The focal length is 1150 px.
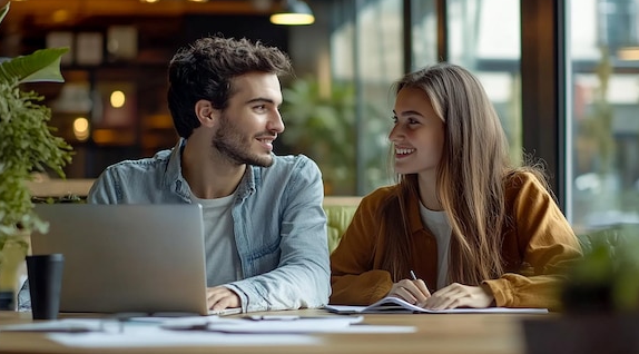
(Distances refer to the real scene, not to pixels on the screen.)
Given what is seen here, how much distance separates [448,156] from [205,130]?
0.64 m

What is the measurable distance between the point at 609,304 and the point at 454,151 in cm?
186

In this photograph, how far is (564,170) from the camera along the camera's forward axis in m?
3.80

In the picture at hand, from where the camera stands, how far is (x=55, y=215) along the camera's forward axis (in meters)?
2.13

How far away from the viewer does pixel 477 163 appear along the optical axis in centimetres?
297

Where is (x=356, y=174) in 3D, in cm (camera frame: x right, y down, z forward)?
(31, -2, 957)

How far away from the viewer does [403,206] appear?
2960 millimetres

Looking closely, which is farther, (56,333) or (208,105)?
(208,105)

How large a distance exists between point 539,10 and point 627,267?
278 cm

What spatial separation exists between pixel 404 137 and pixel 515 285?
61cm

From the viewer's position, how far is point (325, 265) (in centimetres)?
266

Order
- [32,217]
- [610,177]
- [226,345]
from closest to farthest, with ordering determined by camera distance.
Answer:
1. [226,345]
2. [32,217]
3. [610,177]

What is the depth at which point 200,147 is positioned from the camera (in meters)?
2.96

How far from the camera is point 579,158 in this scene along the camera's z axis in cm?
378

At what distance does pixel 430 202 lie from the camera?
299 centimetres

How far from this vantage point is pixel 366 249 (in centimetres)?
296

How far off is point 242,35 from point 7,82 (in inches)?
315

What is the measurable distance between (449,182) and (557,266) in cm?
40

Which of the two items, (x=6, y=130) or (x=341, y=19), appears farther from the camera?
(x=341, y=19)

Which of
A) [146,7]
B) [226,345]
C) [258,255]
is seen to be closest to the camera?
[226,345]

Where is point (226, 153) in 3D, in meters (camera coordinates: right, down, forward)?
(-0.23, -0.06, 2.86)

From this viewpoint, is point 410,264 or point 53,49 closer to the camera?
point 53,49

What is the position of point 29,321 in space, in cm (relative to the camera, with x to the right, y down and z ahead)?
(-51, 25, 201)
